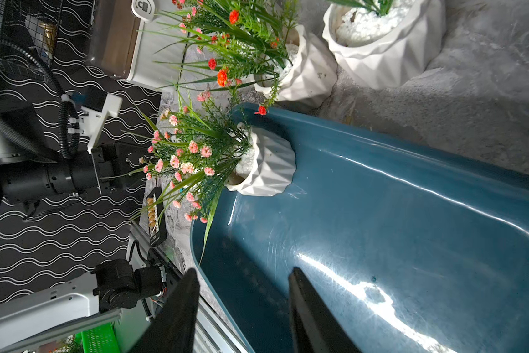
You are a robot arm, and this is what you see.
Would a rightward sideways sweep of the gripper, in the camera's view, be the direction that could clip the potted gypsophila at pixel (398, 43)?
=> Yes.
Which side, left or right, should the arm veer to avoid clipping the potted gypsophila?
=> Left.
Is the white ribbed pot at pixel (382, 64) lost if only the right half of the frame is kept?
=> No.
